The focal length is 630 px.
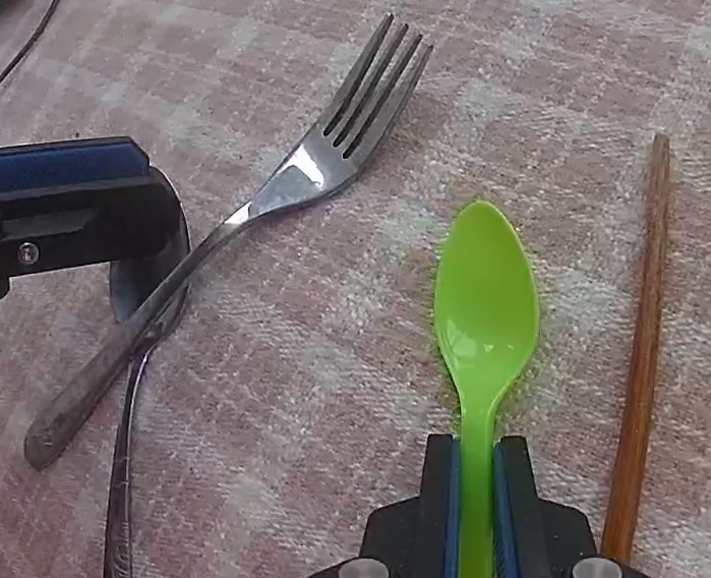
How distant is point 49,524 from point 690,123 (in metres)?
0.222

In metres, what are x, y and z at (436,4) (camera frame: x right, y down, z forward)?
(0.022, -0.086, 0.175)

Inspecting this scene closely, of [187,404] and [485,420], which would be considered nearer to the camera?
[485,420]

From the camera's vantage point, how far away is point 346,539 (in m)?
0.136

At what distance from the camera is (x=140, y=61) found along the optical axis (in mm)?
230

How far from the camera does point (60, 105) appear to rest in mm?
249

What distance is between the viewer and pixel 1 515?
0.190 m

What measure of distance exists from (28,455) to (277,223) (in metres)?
0.121

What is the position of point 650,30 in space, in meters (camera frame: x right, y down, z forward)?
(0.076, -0.070, 0.143)

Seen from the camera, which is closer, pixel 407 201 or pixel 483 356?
pixel 483 356

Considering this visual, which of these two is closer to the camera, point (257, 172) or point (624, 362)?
point (624, 362)

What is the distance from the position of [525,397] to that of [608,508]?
30 mm

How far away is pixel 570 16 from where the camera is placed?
15.5cm

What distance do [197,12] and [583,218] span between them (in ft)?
0.569

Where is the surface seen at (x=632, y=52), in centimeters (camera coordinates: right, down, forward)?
(7.0, -6.3, 14.3)

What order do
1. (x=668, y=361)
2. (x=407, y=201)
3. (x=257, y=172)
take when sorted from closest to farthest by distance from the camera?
1. (x=668, y=361)
2. (x=407, y=201)
3. (x=257, y=172)

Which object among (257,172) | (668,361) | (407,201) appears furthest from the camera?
(257,172)

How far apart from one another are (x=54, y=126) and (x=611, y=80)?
223mm

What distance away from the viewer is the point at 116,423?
17.6 cm

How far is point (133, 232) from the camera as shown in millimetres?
142

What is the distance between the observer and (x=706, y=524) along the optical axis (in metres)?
0.104

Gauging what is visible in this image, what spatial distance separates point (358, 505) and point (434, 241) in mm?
65

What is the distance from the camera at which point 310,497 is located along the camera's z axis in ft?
0.470
